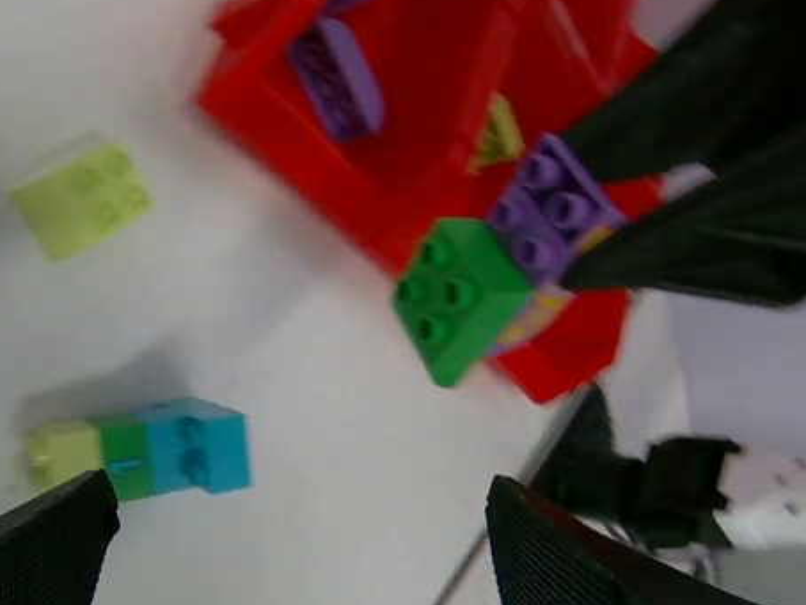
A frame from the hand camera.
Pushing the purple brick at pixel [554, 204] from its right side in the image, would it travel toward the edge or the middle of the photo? the middle
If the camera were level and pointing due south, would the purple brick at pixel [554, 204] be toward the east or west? west
